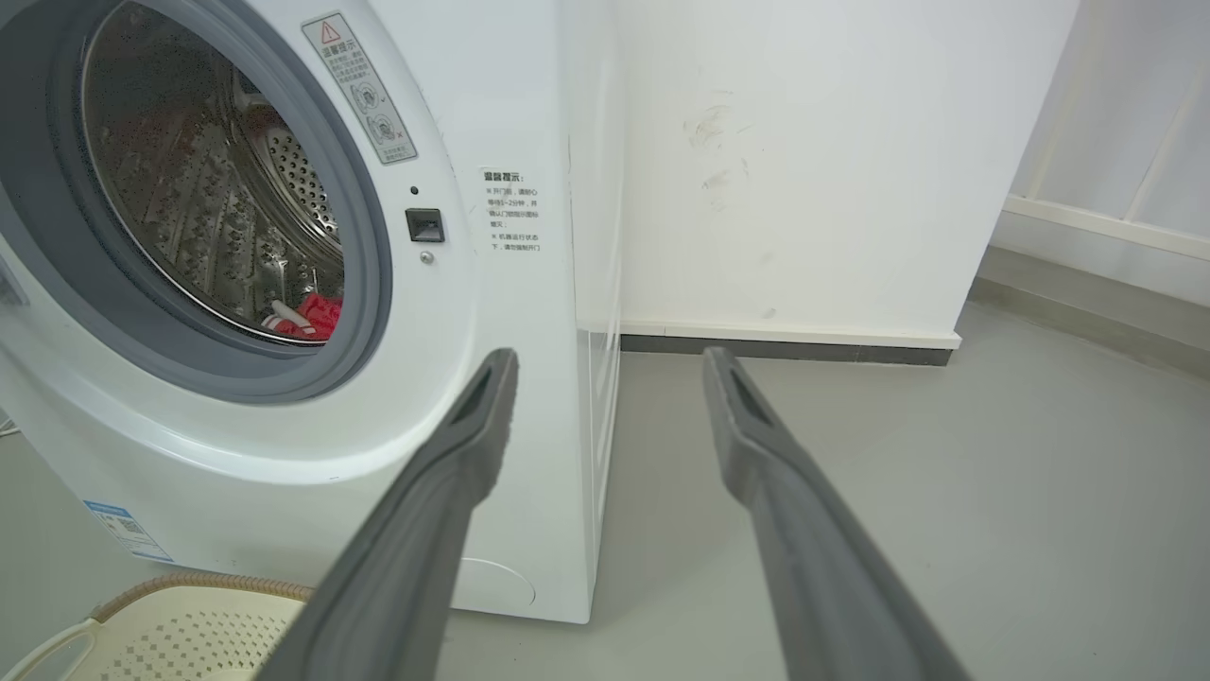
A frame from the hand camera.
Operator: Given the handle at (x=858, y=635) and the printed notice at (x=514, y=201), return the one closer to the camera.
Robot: The handle
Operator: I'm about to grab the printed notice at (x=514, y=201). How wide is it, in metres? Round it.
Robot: 0.03 m
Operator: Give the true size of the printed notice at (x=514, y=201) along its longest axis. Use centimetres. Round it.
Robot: 5 cm
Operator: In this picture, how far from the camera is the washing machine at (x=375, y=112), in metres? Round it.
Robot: 0.28 m
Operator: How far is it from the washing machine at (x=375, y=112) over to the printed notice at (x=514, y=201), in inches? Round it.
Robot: 4 in
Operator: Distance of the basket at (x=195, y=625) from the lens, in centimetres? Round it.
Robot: 46 cm
